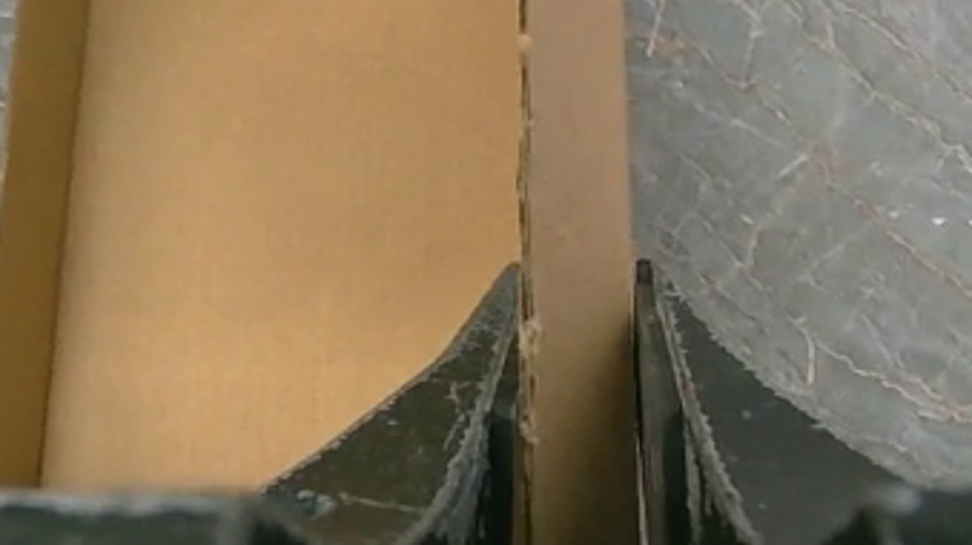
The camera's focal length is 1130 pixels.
[request] Does the box at [316, 81] lie left or right of the jaws?
[reply] left
[request] Along the approach direction, how far must the gripper still advance to reach the box at [316, 81]? A rough figure will do. Say it as you would aloud.
[reply] twelve centimetres
